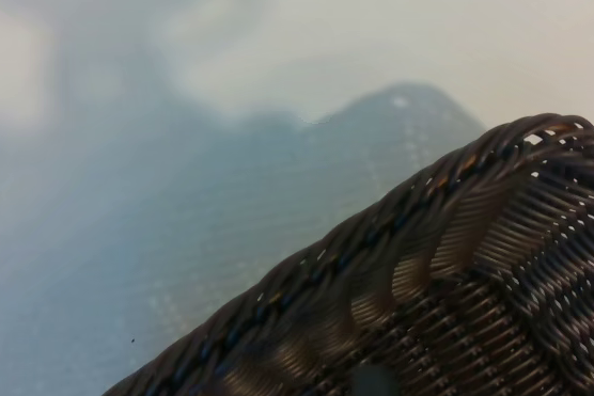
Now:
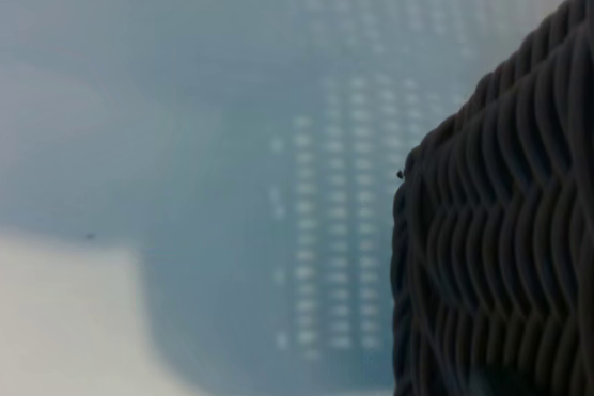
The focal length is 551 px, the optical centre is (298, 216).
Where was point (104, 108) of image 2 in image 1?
[105, 211]
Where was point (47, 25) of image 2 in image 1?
[54, 167]
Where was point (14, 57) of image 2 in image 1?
[39, 196]
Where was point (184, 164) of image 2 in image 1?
[172, 234]
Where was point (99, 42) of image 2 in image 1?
[91, 166]
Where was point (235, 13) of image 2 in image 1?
[182, 108]
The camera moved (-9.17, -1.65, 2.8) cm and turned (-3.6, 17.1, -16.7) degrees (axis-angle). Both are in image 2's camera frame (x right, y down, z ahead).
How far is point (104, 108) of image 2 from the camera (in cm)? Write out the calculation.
Match in image 1: (105, 211)
Lens distortion: small
Corrected for the turn = (105, 211) rotated by (3.6, -17.1, 16.7) degrees = (-90, 81)
Parallax in x = -90 − 104 = -194 px
Pixels from centre = -90 − 298 = -388 px
Depth = (focal length × move right − pixels from centre × move ahead) / parallax = (551 × (-9.17) − (-388) × 2.8) / (-194) = (-5052.67 − (-1086.4)) / (-194) = -3966.27 / (-194) = 20.4 cm
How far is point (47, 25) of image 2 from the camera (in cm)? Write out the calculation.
Match in image 1: (54, 167)
Lens distortion: small
Corrected for the turn = (54, 167) rotated by (3.6, -17.1, 16.7) degrees = (-145, 8)
Parallax in x = -145 − 47 = -192 px
Pixels from centre = -145 − 298 = -443 px
Depth = (focal length × move right − pixels from centre × move ahead) / parallax = (551 × (-9.17) − (-443) × 2.8) / (-192) = (-5052.67 − (-1240.4)) / (-192) = -3812.27 / (-192) = 19.9 cm
